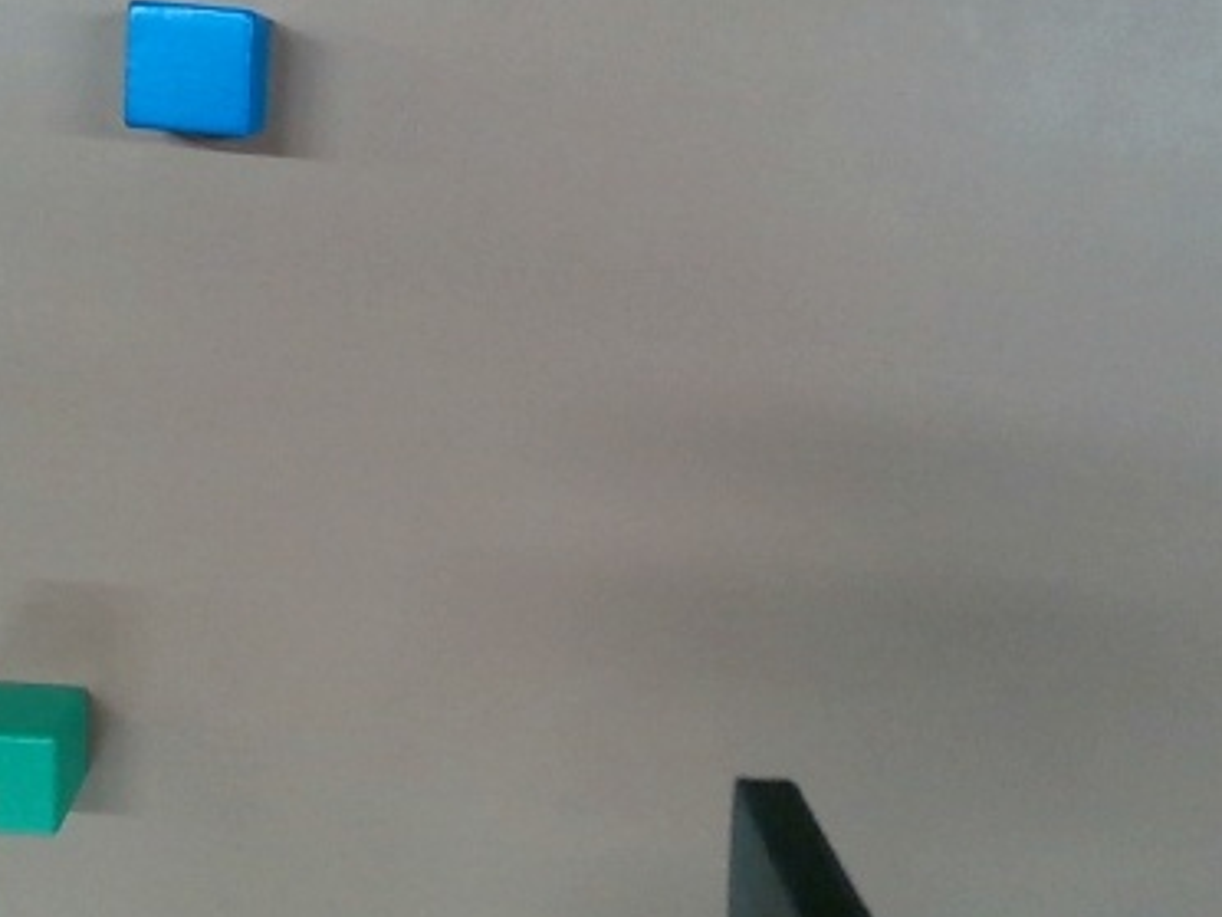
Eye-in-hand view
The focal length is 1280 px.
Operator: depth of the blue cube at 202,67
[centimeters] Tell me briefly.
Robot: The blue cube at 202,67 lies at roughly 50.0 cm from the camera.
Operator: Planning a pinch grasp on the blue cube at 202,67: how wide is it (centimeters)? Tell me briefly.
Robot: The span of the blue cube at 202,67 from edge to edge is 5.8 cm.
